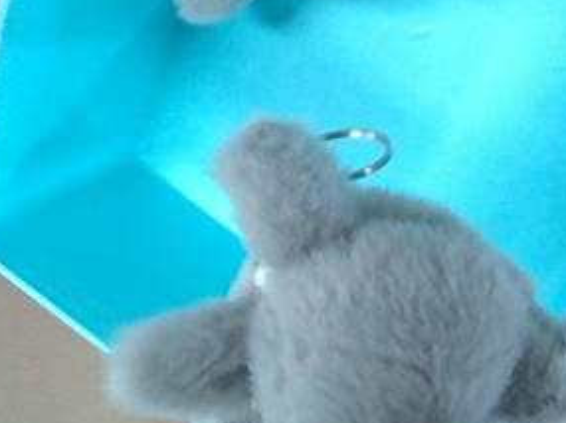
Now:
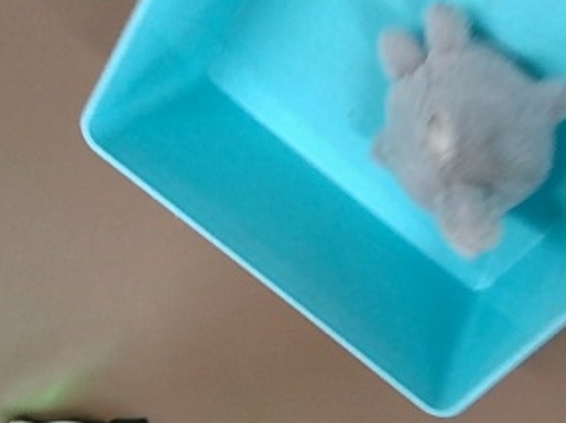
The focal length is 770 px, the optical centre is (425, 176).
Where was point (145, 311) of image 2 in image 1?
out of view
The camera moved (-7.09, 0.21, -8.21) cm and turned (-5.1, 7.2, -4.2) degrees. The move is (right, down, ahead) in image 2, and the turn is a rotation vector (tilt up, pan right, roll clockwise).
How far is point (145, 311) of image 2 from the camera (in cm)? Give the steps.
Same point in image 1: out of view, so can't triangulate
Depth by eye: about 57.2 cm
